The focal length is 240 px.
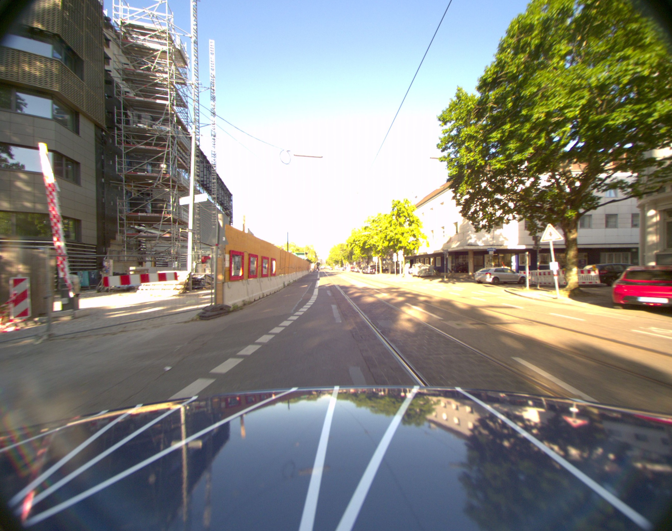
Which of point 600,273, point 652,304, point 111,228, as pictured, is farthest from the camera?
point 111,228

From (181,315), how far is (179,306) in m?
2.39

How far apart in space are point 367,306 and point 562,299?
9061mm

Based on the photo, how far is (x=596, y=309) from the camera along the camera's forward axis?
29.1 feet

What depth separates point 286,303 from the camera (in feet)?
35.7

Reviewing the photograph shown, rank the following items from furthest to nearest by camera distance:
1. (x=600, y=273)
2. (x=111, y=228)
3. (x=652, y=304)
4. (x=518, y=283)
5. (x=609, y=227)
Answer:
(x=609, y=227) > (x=518, y=283) > (x=111, y=228) > (x=600, y=273) > (x=652, y=304)

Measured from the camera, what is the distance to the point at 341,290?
1637cm

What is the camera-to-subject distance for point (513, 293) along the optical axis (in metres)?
13.9

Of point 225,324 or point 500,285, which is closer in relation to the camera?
point 225,324

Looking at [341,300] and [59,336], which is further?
[341,300]

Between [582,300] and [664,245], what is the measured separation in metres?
6.16

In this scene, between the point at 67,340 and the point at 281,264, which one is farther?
the point at 281,264

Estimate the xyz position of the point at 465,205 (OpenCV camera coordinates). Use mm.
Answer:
(8167, -3976, 15067)

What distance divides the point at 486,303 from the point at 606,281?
37.1 ft

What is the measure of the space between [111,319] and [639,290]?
16.8 metres

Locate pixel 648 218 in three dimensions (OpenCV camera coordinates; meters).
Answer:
(15.84, -2.51, 12.01)

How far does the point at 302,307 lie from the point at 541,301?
10.9 meters

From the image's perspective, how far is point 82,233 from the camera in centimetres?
1439

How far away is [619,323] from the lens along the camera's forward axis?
7257mm

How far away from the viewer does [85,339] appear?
18.4ft

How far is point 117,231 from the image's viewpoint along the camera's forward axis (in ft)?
57.5

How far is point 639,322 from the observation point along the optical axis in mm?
7244

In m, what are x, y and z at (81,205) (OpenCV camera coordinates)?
(-15.58, -3.80, 14.38)
